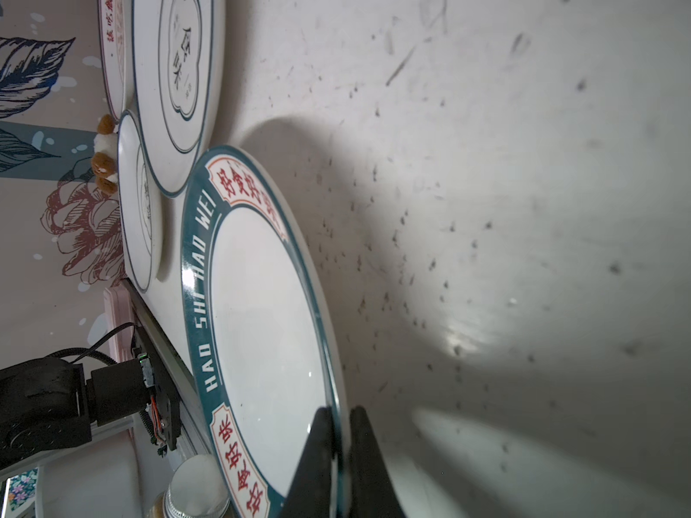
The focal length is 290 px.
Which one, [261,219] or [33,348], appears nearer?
[261,219]

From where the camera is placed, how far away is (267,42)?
123 mm

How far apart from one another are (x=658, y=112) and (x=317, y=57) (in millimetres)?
93

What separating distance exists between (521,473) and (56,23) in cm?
78.1

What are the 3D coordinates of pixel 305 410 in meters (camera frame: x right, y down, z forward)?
(-0.017, 0.059, 0.123)

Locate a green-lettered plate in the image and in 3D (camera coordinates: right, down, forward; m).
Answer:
[259, 314], at (-0.043, 0.026, 0.147)

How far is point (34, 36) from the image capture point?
45.9cm

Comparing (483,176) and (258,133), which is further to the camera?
(258,133)

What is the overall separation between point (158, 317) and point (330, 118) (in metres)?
0.363

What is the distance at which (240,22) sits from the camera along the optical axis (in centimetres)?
13.7

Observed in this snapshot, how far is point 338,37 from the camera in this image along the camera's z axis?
9.4 cm

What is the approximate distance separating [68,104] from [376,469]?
72.3cm

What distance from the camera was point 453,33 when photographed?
6.8cm

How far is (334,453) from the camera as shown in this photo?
0.260ft

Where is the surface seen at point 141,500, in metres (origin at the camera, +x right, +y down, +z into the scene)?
(-0.435, 0.481, 0.618)

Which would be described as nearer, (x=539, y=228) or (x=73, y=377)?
(x=539, y=228)

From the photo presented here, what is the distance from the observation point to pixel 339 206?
102 millimetres

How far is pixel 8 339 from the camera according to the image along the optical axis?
0.509 meters
